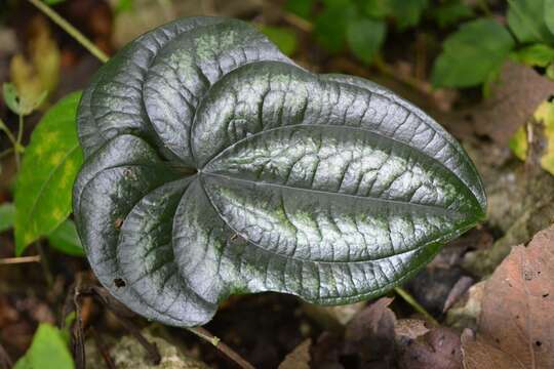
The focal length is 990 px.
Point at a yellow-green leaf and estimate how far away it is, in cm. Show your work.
Location: (47, 174)
Opposite edges: (18, 254), (70, 94)
Span in the image = sqrt((70 - 18)**2 + (254 - 94)**2) = 168 px
Real span ~ 4.8 cm
Depth = focal length * real span / span in the image = 990 * 4.8 / 168 = 28.3 cm
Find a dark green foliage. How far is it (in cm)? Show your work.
Location: (258, 176)
Opposite edges: (85, 155), (485, 201)
Span in the image = sqrt((485 - 85)**2 + (201 - 155)**2) = 403 px
Real span ~ 10.4 cm
Depth = focal length * real span / span in the image = 990 * 10.4 / 403 = 25.5 cm
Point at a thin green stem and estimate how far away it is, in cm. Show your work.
Location: (416, 304)
Opposite edges: (395, 287), (437, 325)
Span in the image = sqrt((437 - 395)**2 + (325 - 287)**2) = 57 px
Real span ~ 1.7 cm
Depth = focal length * real span / span in the image = 990 * 1.7 / 57 = 29.5 cm
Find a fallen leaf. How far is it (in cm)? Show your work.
Location: (37, 63)
Opposite edges: (30, 100), (44, 18)
Span in the image = sqrt((44 - 30)**2 + (100 - 18)**2) = 83 px
Real span ~ 3.3 cm
Depth = focal length * real span / span in the image = 990 * 3.3 / 83 = 39.4 cm
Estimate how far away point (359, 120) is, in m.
0.257
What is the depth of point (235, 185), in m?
0.259
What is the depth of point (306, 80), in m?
0.256
